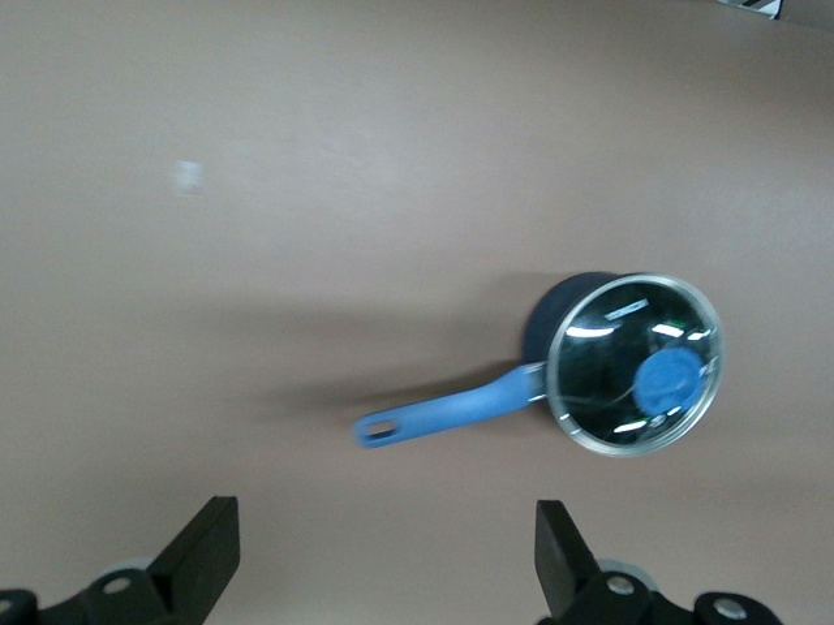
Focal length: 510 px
Operator: Check the distance from my fingertips to the lid. (in cm)
Robot: around 35.2 cm
